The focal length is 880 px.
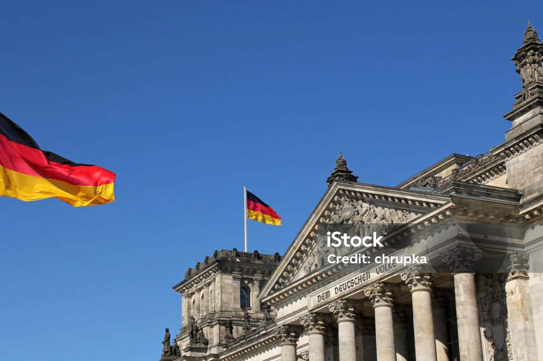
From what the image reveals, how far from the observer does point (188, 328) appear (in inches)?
2877

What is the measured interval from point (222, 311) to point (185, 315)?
6513 mm

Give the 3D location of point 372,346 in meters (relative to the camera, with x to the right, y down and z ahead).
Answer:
(5.28, 8.71, 46.26)

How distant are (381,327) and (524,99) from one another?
12.1 metres

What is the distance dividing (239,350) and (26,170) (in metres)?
40.4

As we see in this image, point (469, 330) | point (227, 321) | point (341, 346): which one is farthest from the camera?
point (227, 321)

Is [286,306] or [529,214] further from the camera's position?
[286,306]

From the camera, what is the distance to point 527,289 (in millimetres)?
36900

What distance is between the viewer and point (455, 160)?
155ft

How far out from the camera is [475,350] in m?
35.2

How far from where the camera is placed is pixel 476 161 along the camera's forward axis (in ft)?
141

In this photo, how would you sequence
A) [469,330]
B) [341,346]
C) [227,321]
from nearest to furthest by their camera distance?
1. [469,330]
2. [341,346]
3. [227,321]

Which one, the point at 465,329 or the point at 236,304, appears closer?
the point at 465,329

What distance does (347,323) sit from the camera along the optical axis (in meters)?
43.3

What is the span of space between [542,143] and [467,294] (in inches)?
286

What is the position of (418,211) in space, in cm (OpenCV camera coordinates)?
(644, 137, 3880)

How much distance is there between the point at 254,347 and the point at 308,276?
55.7 ft

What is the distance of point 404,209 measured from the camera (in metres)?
39.7

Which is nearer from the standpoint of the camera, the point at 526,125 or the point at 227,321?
the point at 526,125

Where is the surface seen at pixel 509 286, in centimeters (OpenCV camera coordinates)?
(1000, 445, 3723)

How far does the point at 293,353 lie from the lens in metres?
49.4

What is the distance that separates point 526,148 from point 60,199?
21558 mm

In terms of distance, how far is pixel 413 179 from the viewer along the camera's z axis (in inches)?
1952
